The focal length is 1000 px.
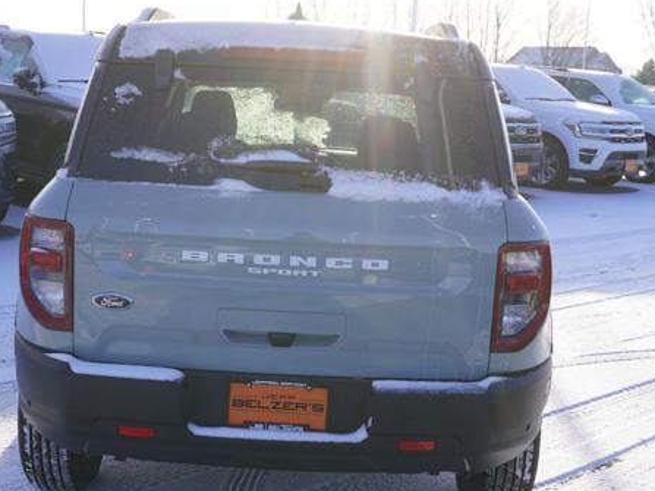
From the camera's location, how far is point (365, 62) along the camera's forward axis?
3.31 meters

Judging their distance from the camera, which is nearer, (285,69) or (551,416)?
(285,69)

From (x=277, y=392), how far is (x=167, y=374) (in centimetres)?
34

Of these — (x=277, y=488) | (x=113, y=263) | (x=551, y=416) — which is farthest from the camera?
(x=551, y=416)

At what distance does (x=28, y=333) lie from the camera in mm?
3188

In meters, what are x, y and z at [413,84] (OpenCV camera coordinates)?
(0.29, -0.53, 3.33)

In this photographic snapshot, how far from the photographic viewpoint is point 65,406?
10.1 feet

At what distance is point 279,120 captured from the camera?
357 centimetres

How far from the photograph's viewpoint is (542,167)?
50.2ft

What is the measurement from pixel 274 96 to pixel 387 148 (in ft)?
1.54

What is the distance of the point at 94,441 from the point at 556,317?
4648 millimetres

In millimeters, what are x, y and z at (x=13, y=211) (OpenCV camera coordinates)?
(-3407, -367, 10759)

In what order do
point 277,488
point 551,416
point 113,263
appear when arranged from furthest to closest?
point 551,416 > point 277,488 > point 113,263

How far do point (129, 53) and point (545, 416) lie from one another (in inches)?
110

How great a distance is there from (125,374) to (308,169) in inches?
33.4

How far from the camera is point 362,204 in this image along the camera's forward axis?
10.1 ft

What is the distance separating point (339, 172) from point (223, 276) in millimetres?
496

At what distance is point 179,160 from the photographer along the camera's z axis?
10.4 feet

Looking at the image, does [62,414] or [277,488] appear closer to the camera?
[62,414]

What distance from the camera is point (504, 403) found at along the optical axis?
3146 millimetres

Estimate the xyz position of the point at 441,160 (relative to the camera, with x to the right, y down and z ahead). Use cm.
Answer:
(37, -28, 326)

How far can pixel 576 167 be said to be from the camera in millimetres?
15290
